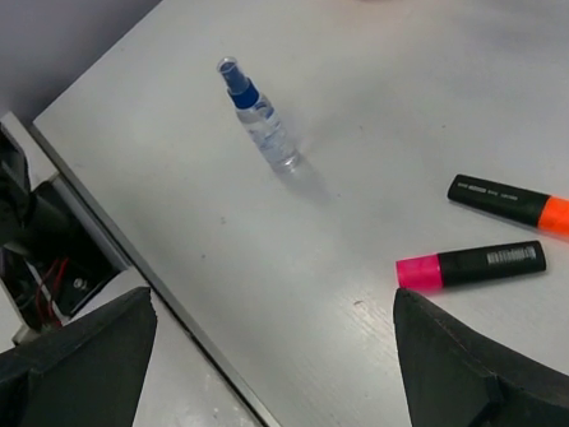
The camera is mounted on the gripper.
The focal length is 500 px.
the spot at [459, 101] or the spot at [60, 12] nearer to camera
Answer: Looks like the spot at [459, 101].
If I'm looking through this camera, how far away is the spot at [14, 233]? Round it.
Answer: Around 48 centimetres.
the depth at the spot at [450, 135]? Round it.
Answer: Estimated at 44 centimetres.
